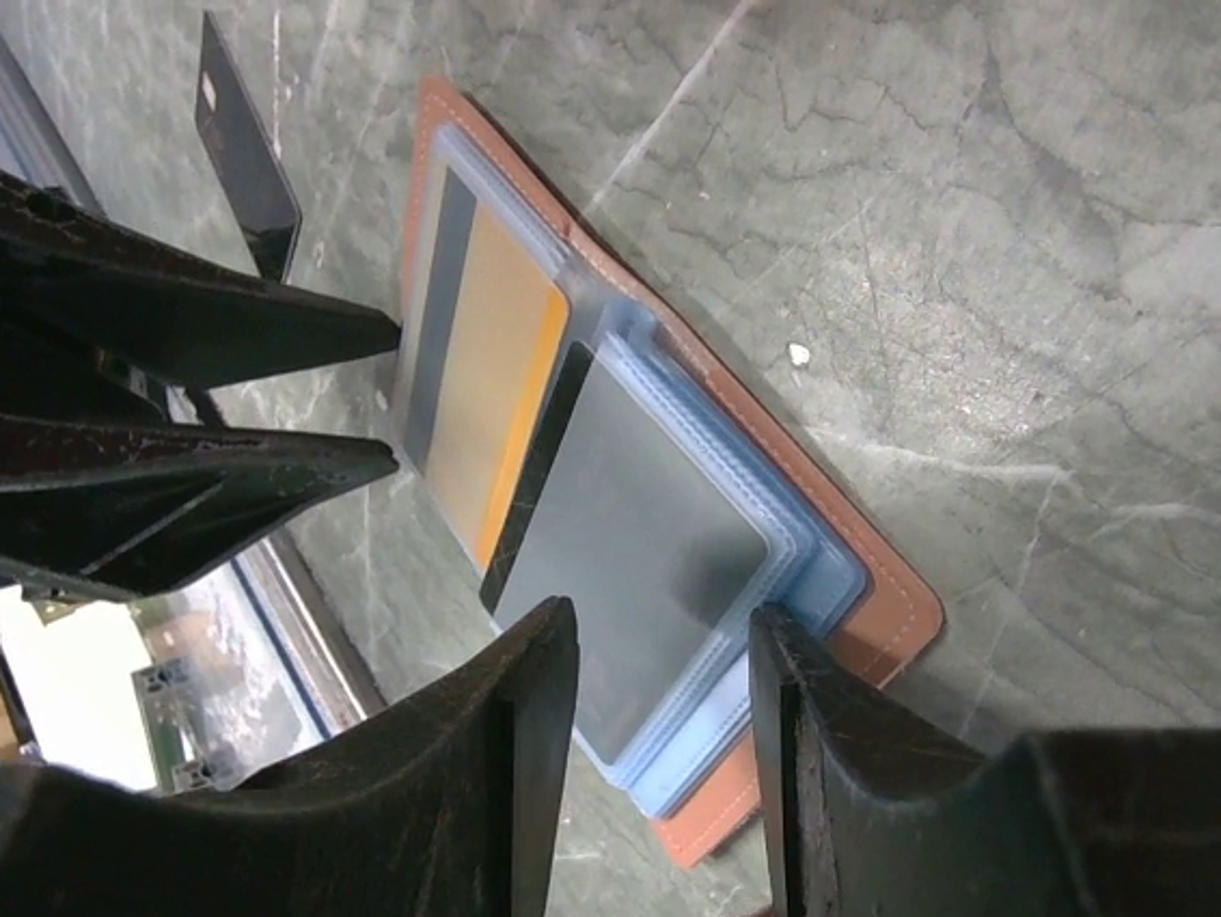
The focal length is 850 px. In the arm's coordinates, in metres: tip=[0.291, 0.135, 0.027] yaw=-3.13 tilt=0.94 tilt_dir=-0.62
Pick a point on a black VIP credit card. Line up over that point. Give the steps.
Black VIP credit card: at (236, 141)
Going straight down, the gripper lands at: (708, 594)
Error right in the picture ≈ -0.252 m
Error up in the picture ≈ 0.081 m
Picture right, in the arm's axes = (cos(yaw), sin(yaw)) = (cos(-3.13), sin(-3.13)) = (-1.000, -0.012)
Picture up, in the arm's axes = (-sin(yaw), cos(yaw)) = (0.012, -1.000)
Move = error right × picture right + error up × picture up = -0.252 × (-1.000, -0.012) + 0.081 × (0.012, -1.000) = (0.253, -0.078) m
New position = tip + move = (0.291, 0.135) + (0.253, -0.078) = (0.544, 0.057) m
Distance to move = √(0.253² + (-0.078)²) = 0.265 m
Lined up before the move (within 0.02 m)? 0.265 ≥ 0.02, so no
